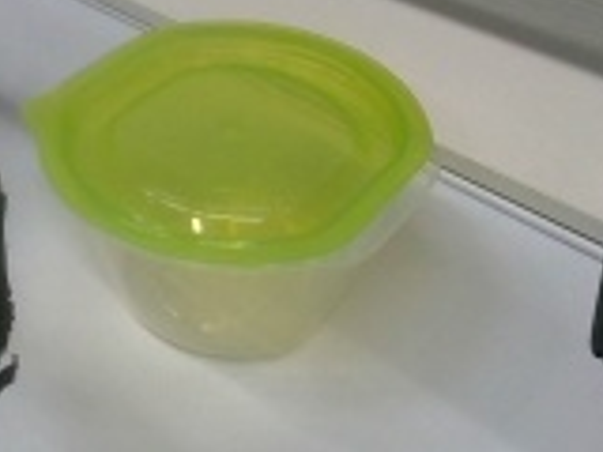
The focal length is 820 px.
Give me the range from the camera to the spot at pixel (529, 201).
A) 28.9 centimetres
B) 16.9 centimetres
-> A
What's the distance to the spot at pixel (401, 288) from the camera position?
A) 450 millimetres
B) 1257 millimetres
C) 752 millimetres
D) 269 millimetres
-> D
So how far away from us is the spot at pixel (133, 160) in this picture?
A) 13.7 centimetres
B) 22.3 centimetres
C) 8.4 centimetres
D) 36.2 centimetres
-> B
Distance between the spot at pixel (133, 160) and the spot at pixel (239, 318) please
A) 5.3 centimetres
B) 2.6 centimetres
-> A
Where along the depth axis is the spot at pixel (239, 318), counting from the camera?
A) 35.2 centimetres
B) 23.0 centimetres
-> B
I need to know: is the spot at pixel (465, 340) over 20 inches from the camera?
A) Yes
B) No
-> B
